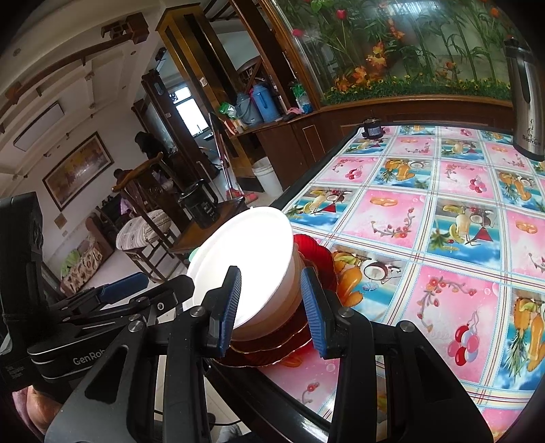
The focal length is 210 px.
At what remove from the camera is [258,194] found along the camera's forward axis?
2385 mm

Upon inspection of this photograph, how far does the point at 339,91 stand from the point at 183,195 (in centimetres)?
125.9

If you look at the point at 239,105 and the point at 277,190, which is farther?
the point at 277,190

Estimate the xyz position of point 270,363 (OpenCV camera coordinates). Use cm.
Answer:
(0.0, 13.2, 16.6)

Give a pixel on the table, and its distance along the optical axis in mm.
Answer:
[426, 239], 240 mm

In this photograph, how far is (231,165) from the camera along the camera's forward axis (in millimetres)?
2329

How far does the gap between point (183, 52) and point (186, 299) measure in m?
2.521

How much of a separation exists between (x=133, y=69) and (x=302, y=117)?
355.1cm

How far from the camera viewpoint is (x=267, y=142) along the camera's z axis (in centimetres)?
176.2

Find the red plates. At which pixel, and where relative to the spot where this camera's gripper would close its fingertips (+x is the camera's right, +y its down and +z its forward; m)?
(300, 337), offset (0.029, 0.079, 0.057)

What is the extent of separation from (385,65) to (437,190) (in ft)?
3.765

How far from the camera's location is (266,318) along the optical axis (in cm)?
17.0

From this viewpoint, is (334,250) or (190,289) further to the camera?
(334,250)

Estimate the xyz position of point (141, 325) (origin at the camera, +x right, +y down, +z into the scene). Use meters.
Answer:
(-0.052, 0.042, 0.066)

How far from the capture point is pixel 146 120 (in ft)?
11.999

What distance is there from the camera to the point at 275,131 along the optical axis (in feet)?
5.306

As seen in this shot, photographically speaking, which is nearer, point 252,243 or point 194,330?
point 194,330

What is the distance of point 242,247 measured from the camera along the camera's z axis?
25.6 centimetres

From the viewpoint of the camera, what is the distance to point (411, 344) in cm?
5.5
